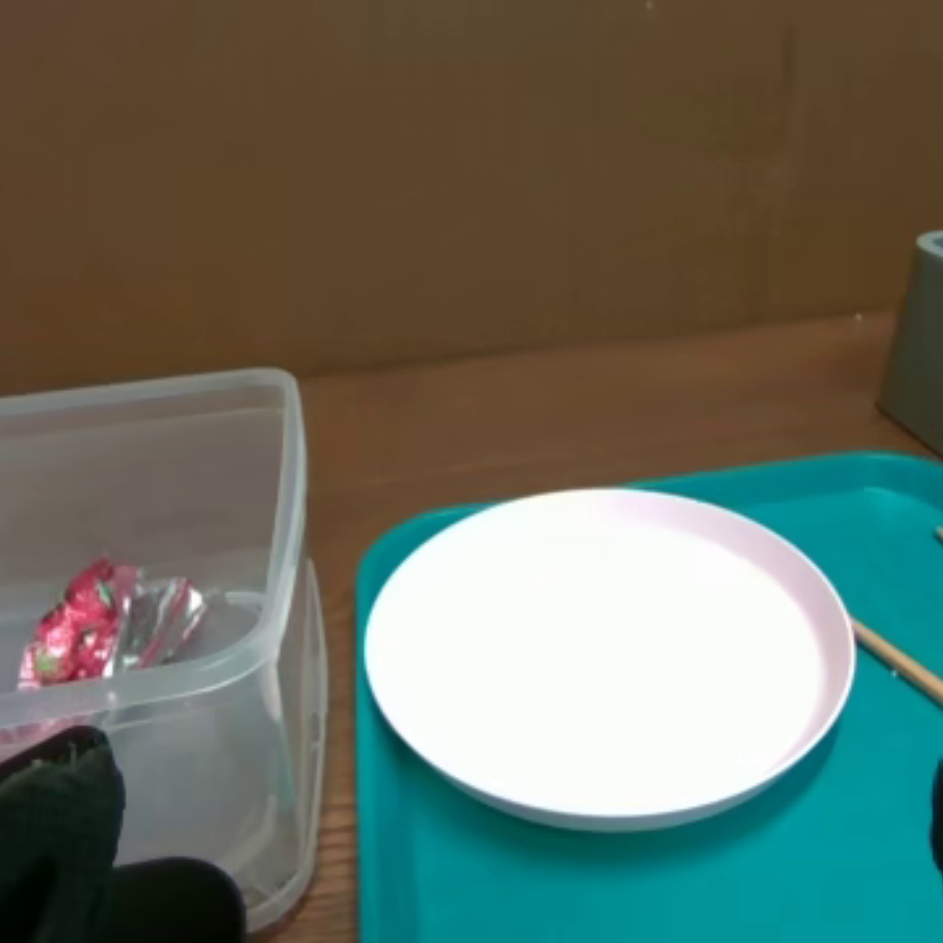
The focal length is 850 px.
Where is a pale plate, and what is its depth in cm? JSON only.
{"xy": [614, 637], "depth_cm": 34.6}
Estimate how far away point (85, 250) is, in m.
0.540
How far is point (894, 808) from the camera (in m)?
0.274
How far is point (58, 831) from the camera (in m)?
0.083
